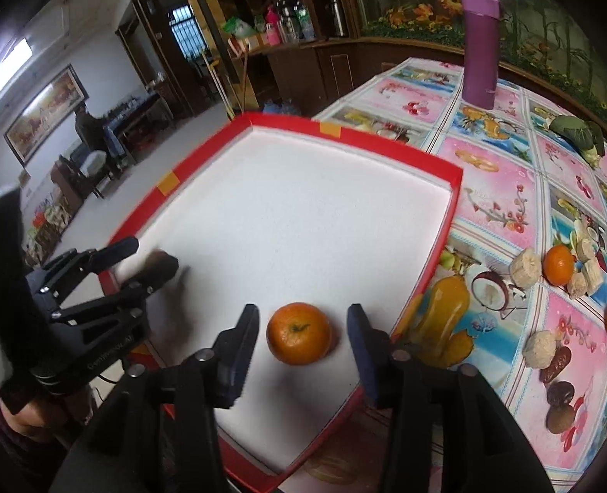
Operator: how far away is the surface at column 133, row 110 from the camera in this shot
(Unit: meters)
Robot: 2.233 meters.
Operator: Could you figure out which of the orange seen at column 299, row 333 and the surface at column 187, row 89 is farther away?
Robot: The surface at column 187, row 89.
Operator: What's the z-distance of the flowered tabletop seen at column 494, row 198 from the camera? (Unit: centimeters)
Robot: 16.6 centimeters.
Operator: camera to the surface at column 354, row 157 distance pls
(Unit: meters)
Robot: 0.218 meters.
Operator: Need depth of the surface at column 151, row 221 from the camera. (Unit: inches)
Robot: 8.9 inches.
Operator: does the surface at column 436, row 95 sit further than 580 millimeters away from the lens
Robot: No.
